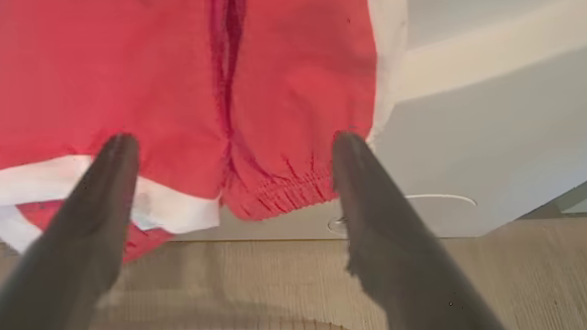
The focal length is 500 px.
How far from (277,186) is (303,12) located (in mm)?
72

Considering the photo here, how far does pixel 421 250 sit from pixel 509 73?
6.76 inches

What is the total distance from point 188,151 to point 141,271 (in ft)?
0.953

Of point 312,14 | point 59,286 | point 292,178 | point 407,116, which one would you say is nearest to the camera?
point 59,286

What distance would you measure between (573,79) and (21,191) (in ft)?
0.802

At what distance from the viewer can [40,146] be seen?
0.182 meters

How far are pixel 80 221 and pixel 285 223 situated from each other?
0.325 meters

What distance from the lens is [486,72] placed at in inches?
8.77

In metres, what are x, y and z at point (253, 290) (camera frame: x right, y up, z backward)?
(-0.036, -0.108, -0.450)

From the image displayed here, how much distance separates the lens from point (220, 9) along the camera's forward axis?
0.491 feet

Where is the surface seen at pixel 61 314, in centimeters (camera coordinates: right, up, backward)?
(-3.3, -2.1, -7.0)

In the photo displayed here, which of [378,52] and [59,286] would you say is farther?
[378,52]

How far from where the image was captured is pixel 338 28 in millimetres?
159

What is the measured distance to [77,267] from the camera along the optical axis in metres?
0.076

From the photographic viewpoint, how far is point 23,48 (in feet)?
0.505

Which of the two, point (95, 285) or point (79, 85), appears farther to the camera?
point (79, 85)

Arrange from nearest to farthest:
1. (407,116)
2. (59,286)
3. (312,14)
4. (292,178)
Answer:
(59,286) < (312,14) < (292,178) < (407,116)

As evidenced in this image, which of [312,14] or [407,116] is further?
[407,116]

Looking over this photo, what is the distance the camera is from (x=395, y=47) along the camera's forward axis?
16.8cm

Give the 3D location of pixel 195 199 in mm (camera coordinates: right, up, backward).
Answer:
(-38, -13, -190)

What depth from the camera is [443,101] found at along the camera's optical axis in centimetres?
24.0

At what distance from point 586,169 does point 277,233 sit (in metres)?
0.231

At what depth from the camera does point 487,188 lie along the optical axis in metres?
0.362
